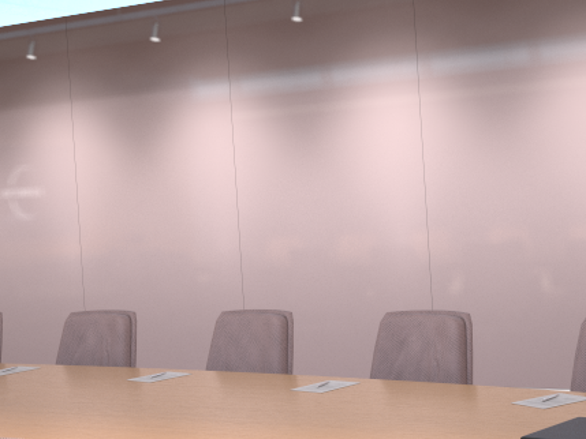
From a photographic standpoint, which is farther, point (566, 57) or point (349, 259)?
point (349, 259)

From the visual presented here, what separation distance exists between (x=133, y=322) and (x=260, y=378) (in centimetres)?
139

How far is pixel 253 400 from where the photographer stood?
179 inches

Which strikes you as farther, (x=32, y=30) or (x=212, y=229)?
(x=32, y=30)

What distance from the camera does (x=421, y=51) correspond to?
818 cm

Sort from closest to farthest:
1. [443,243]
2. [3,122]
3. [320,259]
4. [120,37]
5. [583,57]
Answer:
[583,57]
[443,243]
[320,259]
[120,37]
[3,122]

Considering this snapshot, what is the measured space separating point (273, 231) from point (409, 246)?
1.11m

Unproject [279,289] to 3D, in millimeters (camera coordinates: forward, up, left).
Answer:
(8891, -514, 97)

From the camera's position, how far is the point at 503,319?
7.97 meters

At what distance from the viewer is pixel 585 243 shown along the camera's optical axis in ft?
25.1

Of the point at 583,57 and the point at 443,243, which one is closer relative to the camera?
the point at 583,57

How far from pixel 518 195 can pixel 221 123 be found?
7.93 ft

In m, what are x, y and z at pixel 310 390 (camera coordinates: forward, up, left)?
(4.65, -0.66, -0.07)

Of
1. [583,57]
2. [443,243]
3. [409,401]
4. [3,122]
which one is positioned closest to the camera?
[409,401]

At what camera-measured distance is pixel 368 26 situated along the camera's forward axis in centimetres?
838

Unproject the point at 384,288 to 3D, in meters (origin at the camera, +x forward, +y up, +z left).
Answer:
(8.43, -0.48, -0.64)

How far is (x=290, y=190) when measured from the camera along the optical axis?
879cm

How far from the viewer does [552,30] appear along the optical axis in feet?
25.2

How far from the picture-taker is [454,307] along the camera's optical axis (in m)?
8.16

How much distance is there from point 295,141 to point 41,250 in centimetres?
263

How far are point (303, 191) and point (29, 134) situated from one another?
8.82 ft

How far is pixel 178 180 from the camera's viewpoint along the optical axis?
9.33 m

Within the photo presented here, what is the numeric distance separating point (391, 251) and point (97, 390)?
369 cm
